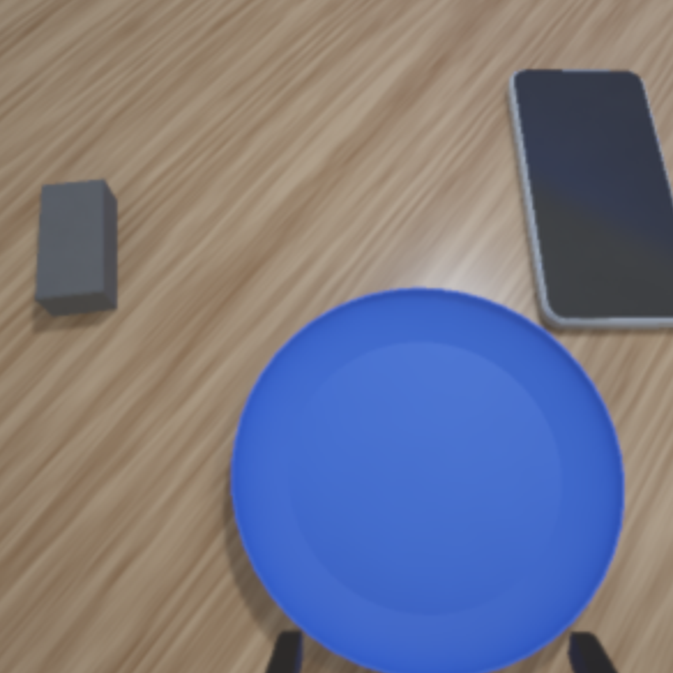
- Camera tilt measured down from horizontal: 65 degrees
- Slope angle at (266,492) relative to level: 28 degrees
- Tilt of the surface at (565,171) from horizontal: 0 degrees
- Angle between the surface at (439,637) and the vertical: 63 degrees
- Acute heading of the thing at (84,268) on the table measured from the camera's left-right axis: 83 degrees
